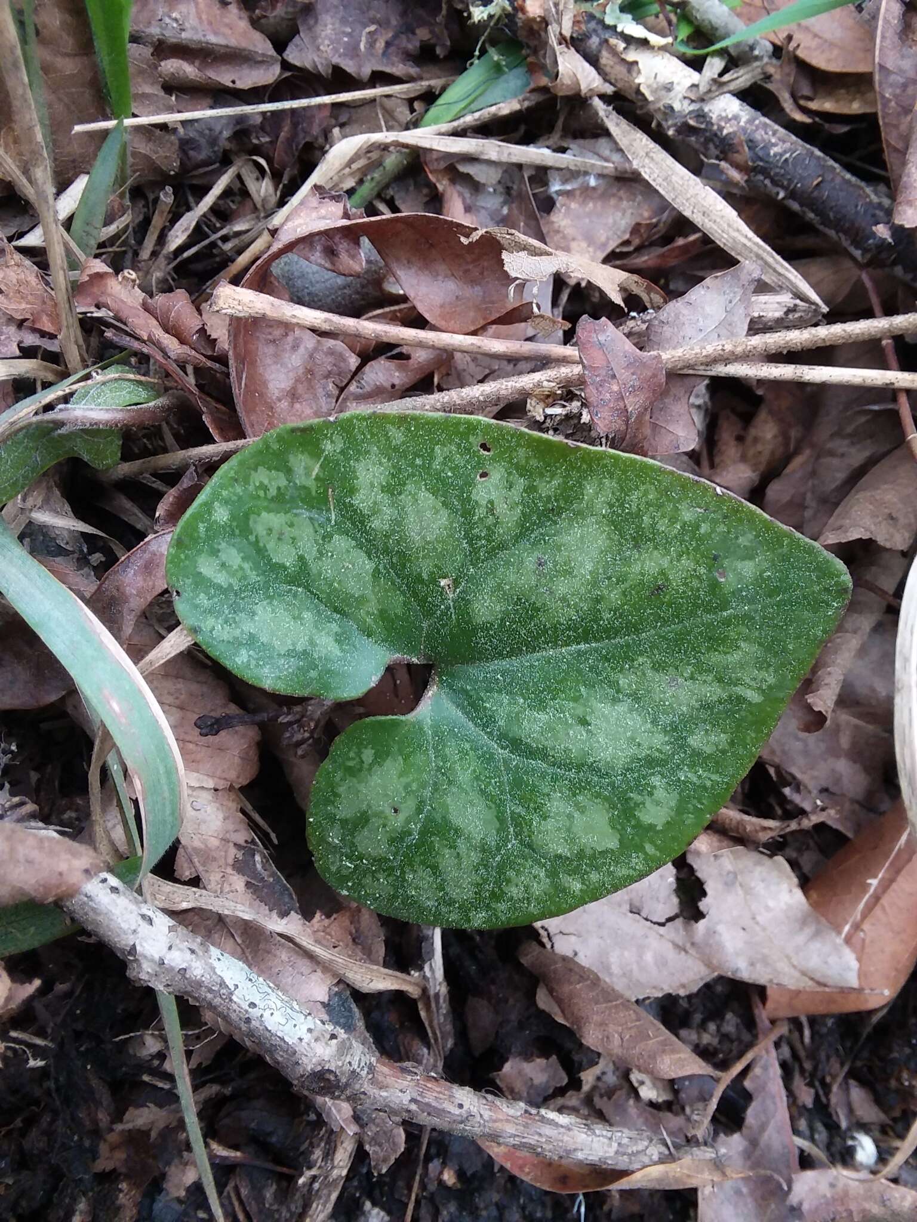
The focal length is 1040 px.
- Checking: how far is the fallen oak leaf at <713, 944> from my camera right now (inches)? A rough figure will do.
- Around 7 inches
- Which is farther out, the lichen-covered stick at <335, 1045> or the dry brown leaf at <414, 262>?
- The dry brown leaf
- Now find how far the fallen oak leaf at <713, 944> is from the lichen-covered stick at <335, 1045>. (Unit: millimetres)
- Around 71 millimetres
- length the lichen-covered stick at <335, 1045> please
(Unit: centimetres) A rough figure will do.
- Around 9 centimetres
